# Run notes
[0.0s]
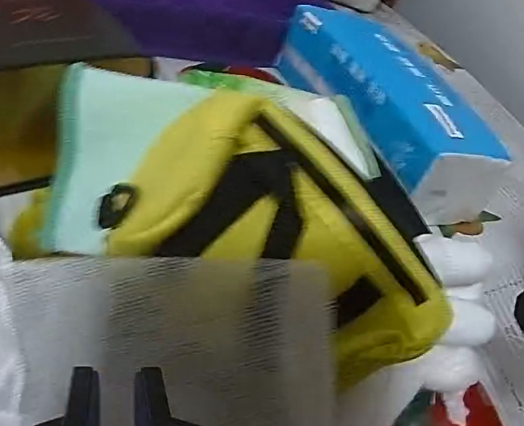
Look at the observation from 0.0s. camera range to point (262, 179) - 0.140 m
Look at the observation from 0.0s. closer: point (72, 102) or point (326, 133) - point (72, 102)
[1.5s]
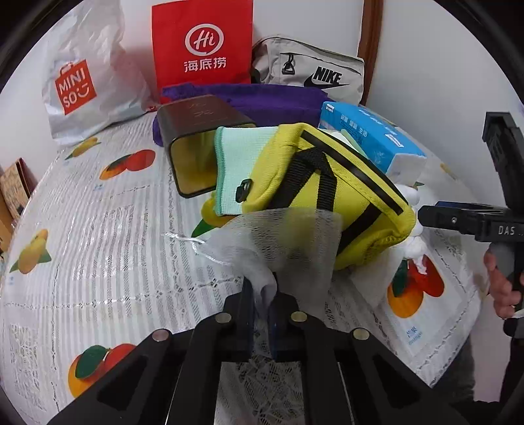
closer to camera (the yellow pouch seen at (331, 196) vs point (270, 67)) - the yellow pouch seen at (331, 196)
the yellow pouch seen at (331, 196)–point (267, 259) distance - 0.050 m
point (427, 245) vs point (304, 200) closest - point (304, 200)
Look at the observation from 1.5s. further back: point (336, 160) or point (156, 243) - point (156, 243)
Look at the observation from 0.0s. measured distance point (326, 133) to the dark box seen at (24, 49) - 0.121 m
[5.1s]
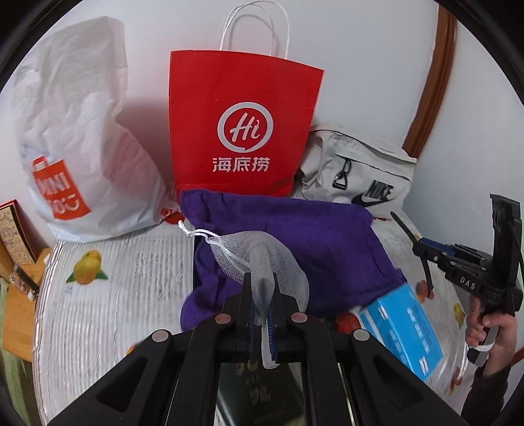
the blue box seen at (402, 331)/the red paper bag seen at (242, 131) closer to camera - the blue box
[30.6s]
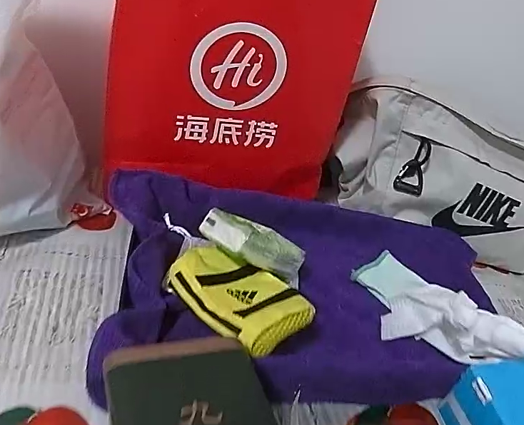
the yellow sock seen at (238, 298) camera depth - 0.306 m
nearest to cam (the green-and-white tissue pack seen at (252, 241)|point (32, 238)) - the green-and-white tissue pack seen at (252, 241)
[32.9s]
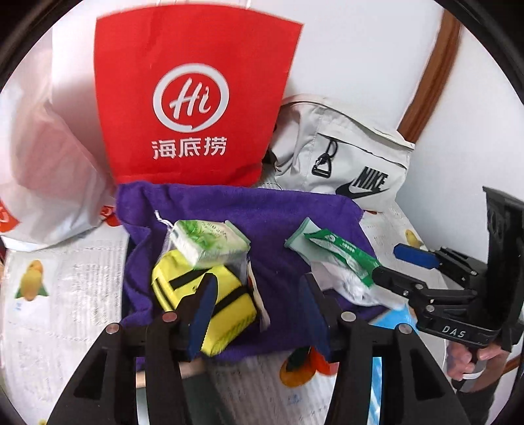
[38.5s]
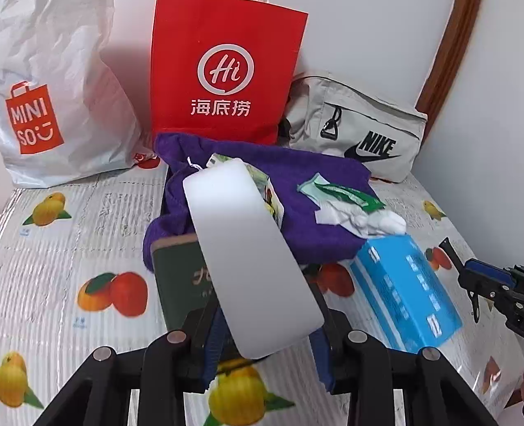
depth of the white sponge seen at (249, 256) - 0.096 m
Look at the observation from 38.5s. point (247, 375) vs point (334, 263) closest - point (247, 375)
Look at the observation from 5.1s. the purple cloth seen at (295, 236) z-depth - 0.353 m
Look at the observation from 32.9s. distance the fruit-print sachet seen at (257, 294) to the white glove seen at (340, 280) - 0.115 m
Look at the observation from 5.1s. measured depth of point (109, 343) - 0.172 m
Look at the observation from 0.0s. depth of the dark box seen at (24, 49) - 0.159 m
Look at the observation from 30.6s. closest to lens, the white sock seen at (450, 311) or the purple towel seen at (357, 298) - the white sock
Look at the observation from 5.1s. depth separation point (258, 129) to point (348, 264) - 0.046 m
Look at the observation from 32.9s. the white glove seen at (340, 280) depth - 0.233 m
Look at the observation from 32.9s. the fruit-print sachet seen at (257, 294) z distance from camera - 0.185 m
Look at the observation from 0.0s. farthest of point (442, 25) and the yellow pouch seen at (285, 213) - point (442, 25)
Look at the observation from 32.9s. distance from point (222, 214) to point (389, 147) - 0.348 m
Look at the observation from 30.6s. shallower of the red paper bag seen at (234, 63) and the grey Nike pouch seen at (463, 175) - the red paper bag
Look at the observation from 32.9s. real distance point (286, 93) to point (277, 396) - 0.469 m
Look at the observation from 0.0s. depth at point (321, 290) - 0.136 m
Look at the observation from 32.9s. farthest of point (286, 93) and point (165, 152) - point (286, 93)
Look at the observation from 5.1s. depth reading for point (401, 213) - 0.516 m
